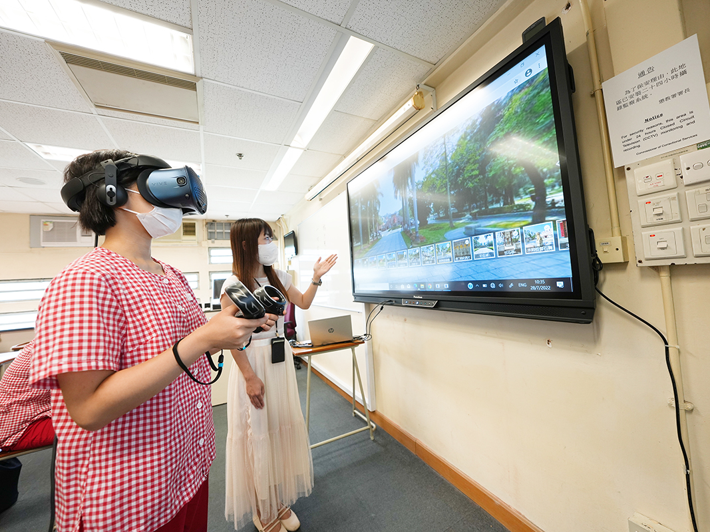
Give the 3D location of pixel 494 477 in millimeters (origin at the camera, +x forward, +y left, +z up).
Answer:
(1520, -774, -1165)

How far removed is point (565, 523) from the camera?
121cm

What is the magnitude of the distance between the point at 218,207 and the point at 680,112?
17.9 feet

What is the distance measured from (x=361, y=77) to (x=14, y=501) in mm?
3688

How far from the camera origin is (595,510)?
1127mm

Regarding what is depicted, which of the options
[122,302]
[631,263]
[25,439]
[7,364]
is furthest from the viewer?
[7,364]

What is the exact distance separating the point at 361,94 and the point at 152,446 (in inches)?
88.9

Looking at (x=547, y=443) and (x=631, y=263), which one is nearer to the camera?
(x=631, y=263)

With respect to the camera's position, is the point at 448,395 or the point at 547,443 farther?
the point at 448,395

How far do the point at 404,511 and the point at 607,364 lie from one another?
4.42 ft

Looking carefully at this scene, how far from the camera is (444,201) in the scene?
163cm

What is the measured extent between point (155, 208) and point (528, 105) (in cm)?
149

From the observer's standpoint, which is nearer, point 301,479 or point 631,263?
point 631,263

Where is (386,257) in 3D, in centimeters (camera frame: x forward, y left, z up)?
(221, -25, 7)

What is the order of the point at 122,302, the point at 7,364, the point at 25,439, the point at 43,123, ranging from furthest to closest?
the point at 7,364 > the point at 43,123 > the point at 25,439 > the point at 122,302

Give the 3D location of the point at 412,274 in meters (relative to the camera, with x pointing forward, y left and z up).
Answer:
(1.93, -0.41, -0.06)

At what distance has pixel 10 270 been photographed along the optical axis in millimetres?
4880

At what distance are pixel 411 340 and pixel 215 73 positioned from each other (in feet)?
7.48

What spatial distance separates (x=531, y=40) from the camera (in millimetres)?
1163

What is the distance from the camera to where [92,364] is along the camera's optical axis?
22.8 inches

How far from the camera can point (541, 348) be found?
130 centimetres

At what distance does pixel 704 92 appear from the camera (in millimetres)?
822

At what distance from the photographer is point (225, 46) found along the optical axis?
160 cm
